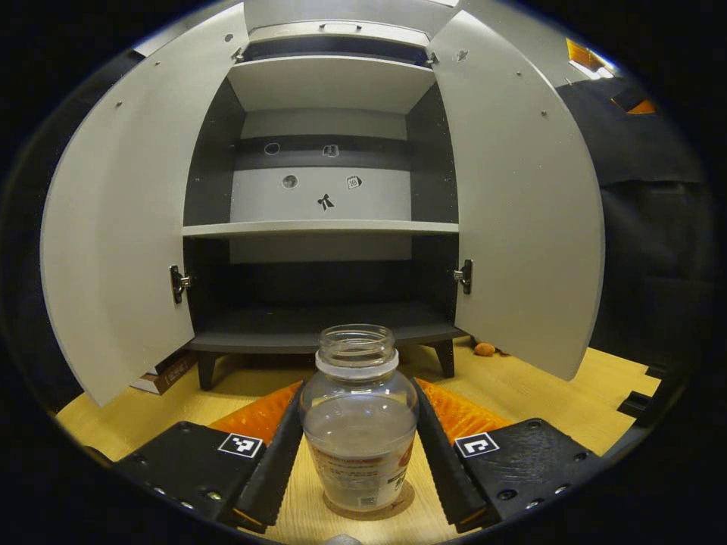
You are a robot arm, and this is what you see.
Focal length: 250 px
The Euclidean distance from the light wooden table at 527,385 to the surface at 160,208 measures 26.6 in.
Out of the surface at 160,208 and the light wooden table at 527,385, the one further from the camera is the light wooden table at 527,385.
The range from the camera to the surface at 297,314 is 18.4 in.
